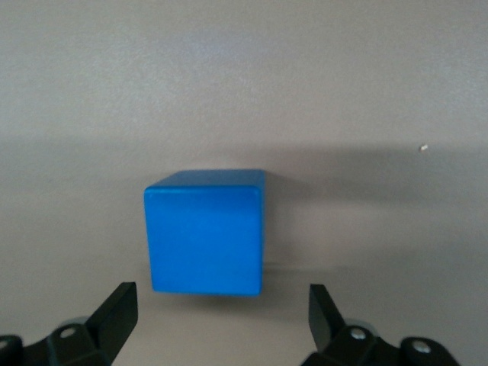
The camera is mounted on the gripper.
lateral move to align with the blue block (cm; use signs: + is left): 0.6
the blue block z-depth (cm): 12.1
